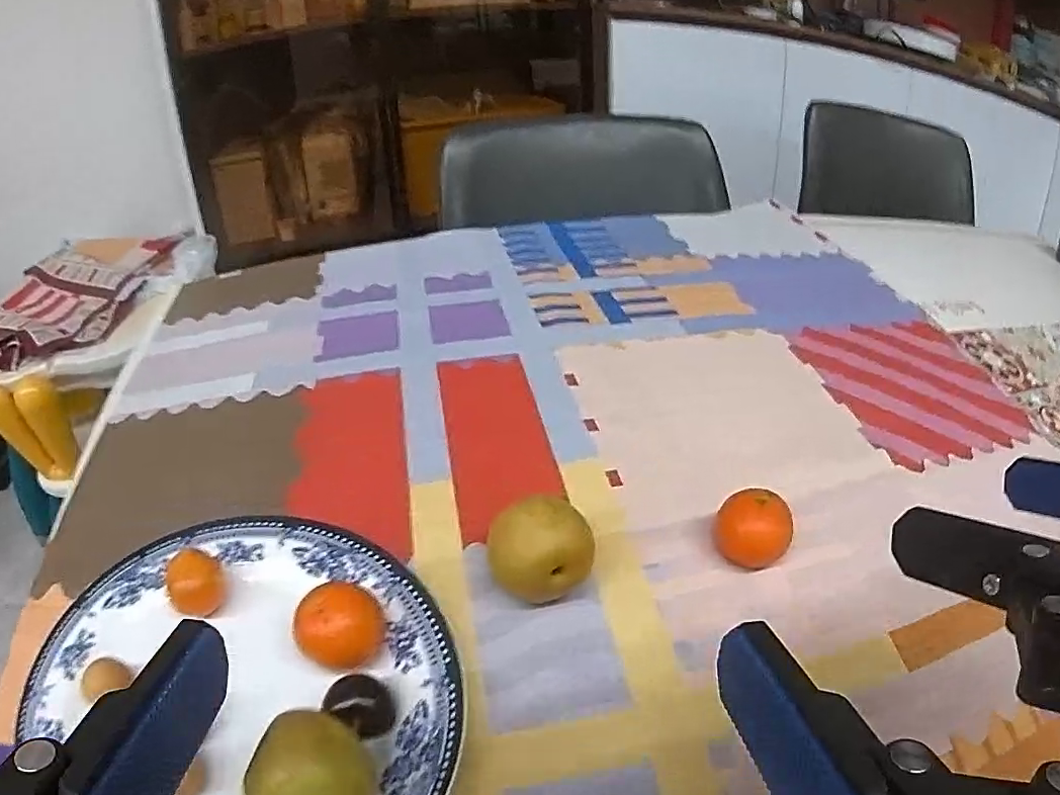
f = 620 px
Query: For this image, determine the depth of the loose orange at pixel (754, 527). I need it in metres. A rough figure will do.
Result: 0.28 m from the camera.
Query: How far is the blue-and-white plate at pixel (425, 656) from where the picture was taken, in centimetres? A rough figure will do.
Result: The camera is 26 cm from the blue-and-white plate at pixel (425, 656).
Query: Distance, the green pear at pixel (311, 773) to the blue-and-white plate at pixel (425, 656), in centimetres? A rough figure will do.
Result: 8 cm or so.
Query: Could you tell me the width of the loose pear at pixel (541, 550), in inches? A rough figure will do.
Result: 2 in, roughly.
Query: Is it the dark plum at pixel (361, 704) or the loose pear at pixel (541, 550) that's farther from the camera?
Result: I'd go with the loose pear.
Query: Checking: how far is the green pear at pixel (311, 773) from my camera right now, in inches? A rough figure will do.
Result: Approximately 7 in.
